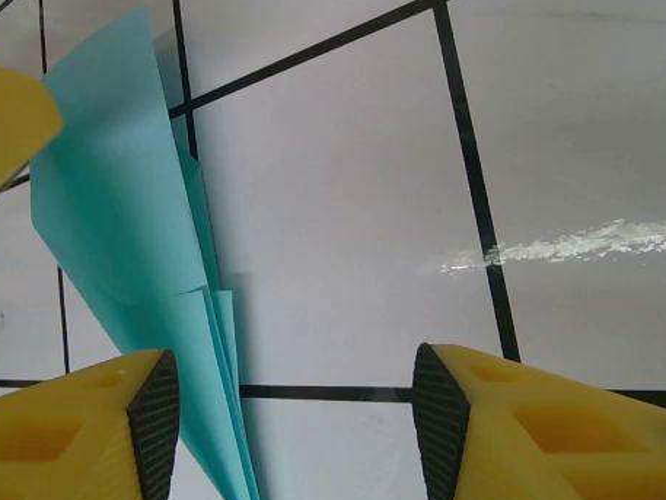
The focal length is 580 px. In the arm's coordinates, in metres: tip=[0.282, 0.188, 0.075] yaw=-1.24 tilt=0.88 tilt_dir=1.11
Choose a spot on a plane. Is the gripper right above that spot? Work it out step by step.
Plane: at (117, 232)
Where the gripper would land: (466, 325)
Error right in the image ≈ -0.125 m
Error up in the image ≈ 0.025 m
Image right, in the arm's axes = (cos(yaw), sin(yaw)) = (cos(-1.24), sin(-1.24)) = (0.325, -0.946)
Image up, in the arm's axes = (-sin(yaw), cos(yaw)) = (0.946, 0.325)
Move = error right · image right + error up · image up = -0.125 · (0.325, -0.946) + 0.025 · (0.946, 0.325) = (-0.017, 0.126) m
New position = tip + move = (0.282, 0.188) + (-0.017, 0.126) = (0.265, 0.314) m
Distance to move = √((-0.017)² + 0.126²) = 0.127 m
Lined up (within 0.02 m)? 0.127 ≥ 0.02, so no
